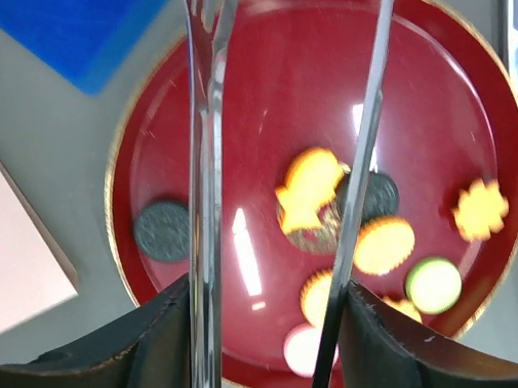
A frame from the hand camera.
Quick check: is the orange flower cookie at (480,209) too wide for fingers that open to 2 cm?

Yes

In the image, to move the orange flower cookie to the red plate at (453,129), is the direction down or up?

Up

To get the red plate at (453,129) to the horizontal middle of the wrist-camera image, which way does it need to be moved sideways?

Left

